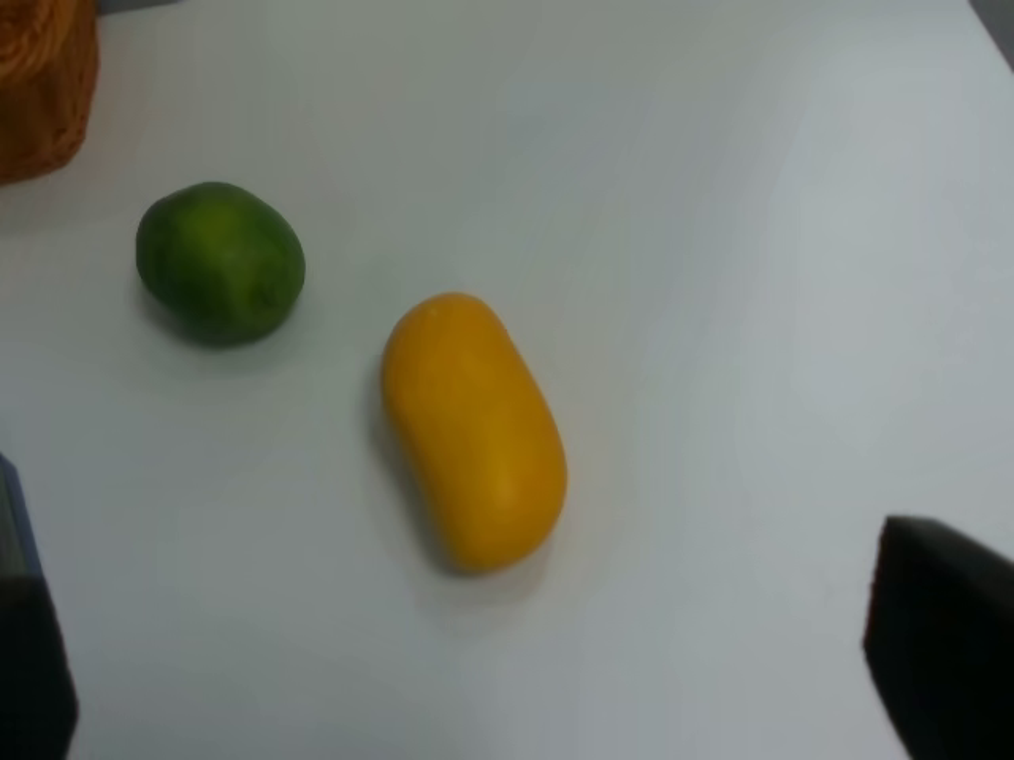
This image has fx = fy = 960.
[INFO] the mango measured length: 3.4 inches
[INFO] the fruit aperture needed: 2.1 inches
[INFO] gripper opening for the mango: 1.9 inches
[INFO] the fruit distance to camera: 12.0 inches
